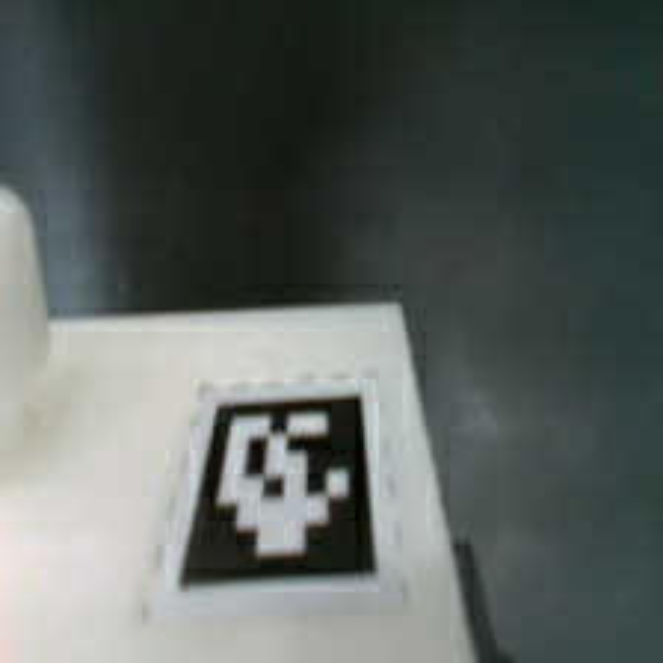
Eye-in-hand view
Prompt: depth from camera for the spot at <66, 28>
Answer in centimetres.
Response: 12

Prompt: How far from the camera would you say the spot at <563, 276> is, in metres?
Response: 0.13

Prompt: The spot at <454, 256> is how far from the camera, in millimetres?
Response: 129

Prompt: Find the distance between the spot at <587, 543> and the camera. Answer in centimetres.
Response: 15

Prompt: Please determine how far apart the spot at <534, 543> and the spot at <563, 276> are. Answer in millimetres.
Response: 51

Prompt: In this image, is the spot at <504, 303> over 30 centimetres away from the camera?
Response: No

